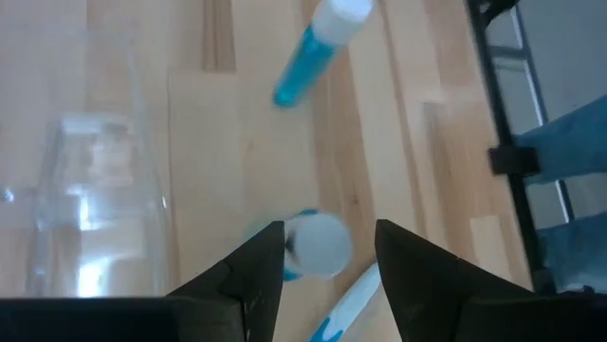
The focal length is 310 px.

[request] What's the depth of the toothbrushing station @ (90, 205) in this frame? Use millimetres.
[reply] 162 mm
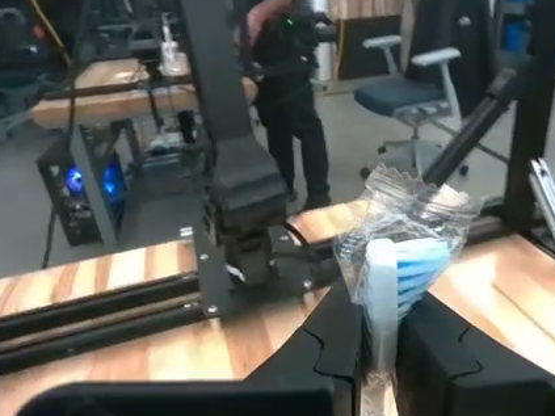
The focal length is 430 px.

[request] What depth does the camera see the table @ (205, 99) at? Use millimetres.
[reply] 414 mm
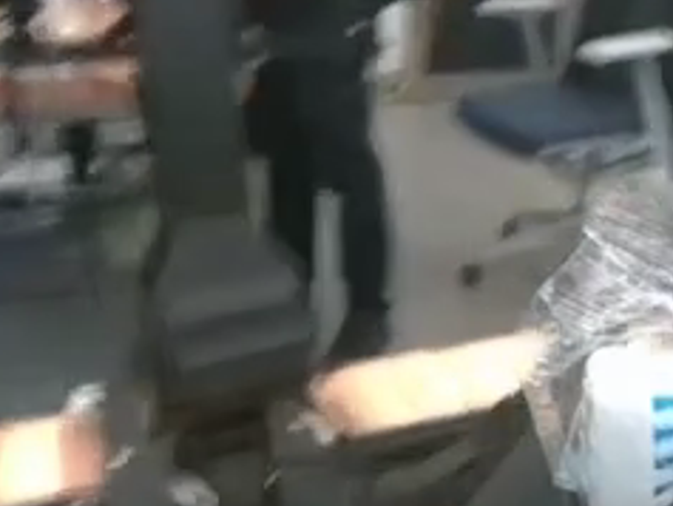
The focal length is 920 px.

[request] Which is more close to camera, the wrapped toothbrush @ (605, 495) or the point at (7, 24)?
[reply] The wrapped toothbrush @ (605, 495)
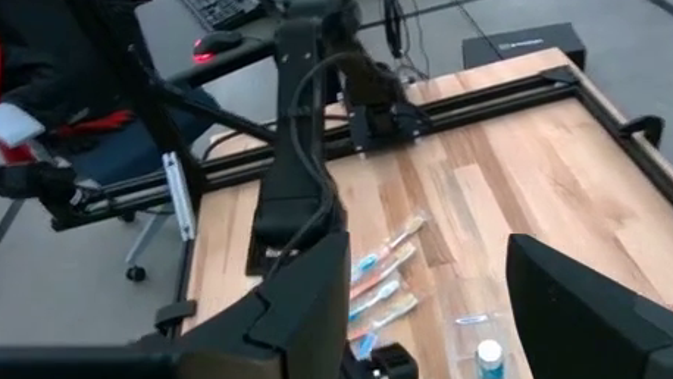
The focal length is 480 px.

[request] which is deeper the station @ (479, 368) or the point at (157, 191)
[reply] The point at (157, 191)
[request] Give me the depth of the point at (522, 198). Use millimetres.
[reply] 716 mm
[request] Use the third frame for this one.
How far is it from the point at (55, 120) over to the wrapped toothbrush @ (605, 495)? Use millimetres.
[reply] 1629 mm
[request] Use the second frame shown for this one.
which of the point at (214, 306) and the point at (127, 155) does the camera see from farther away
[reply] The point at (127, 155)
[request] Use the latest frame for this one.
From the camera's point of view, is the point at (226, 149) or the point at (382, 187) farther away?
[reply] The point at (226, 149)
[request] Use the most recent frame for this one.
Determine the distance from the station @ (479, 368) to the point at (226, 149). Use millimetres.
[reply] 651 mm
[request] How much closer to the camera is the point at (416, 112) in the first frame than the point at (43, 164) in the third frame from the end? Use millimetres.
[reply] 1928 mm
